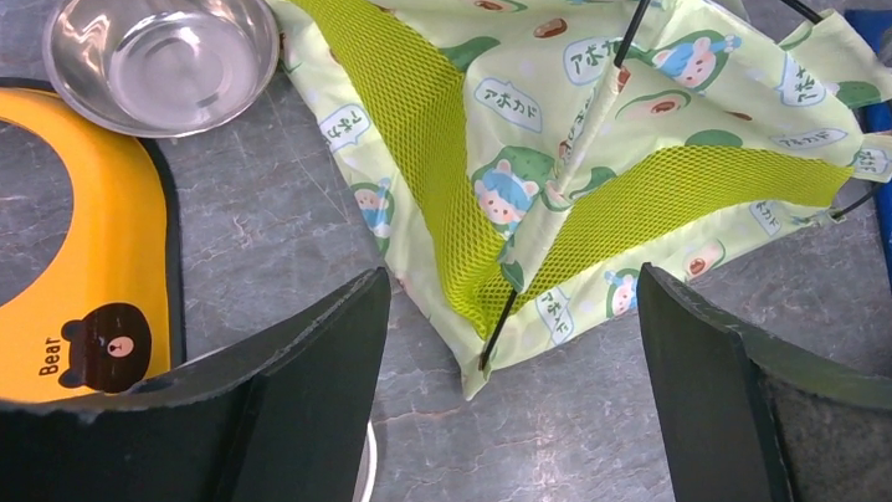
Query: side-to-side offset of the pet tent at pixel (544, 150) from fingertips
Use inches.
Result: Best guess: 0.6 inches right.
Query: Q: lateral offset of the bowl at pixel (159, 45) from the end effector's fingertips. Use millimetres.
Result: It comes to 264 millimetres left.
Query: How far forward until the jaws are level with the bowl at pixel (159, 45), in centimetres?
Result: 26.6 centimetres forward.
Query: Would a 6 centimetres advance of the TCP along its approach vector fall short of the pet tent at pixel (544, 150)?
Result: Yep.
